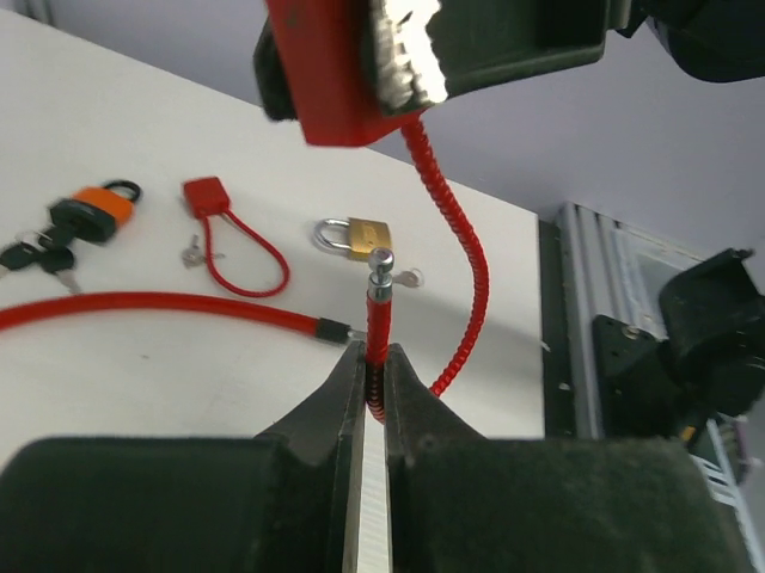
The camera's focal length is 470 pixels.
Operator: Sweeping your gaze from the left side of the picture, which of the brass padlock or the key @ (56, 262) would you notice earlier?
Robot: The key.
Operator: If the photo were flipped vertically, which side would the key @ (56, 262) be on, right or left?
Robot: Left.
